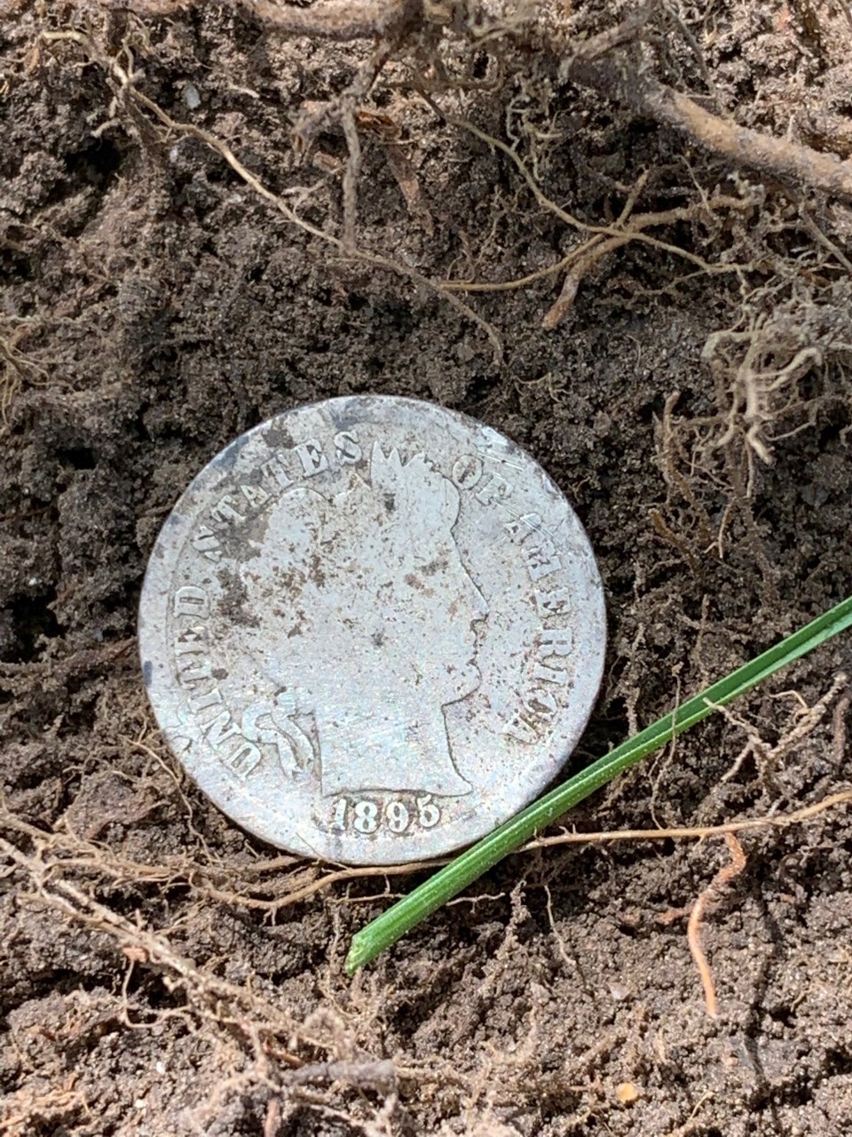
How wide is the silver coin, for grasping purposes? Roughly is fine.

2 centimeters

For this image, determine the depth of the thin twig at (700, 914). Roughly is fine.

6 centimeters

